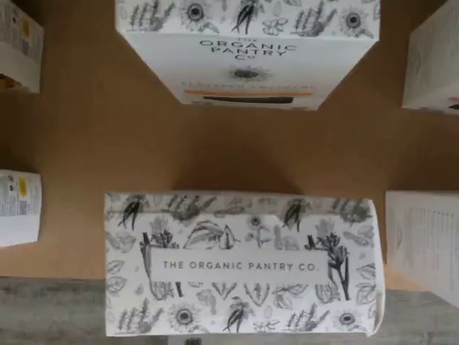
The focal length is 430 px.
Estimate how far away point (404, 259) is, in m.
0.331
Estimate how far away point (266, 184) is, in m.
0.377
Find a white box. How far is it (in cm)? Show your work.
Position in the image: (287, 54)
Edges: (139, 54), (363, 54)
Apparent span = 363 − 139 = 224 px
Real span ≈ 11.5 cm
Distance from the camera = focal length × real span ÷ apparent span = 430 × 11.5 ÷ 224 = 22.1 cm
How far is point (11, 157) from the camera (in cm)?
38.1
